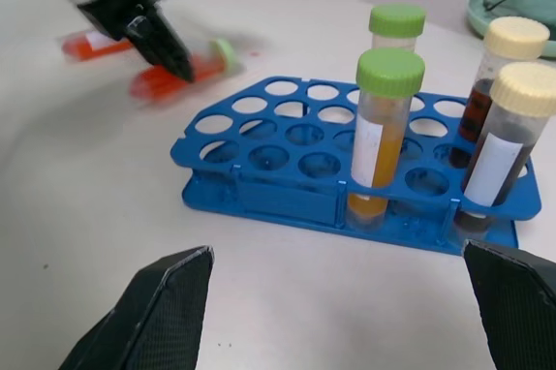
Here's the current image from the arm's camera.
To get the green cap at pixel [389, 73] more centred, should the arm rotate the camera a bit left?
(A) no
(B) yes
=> A
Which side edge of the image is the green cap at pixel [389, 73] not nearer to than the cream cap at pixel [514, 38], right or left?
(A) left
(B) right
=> B
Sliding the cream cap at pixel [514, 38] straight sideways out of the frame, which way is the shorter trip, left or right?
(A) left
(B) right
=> B
